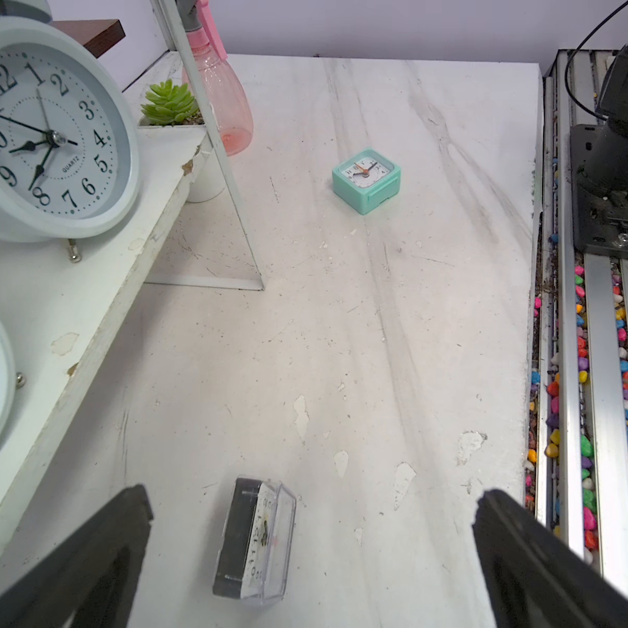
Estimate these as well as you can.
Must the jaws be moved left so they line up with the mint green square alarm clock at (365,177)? nope
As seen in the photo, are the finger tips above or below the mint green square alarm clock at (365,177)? below
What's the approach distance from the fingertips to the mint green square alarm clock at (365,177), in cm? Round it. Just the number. 37
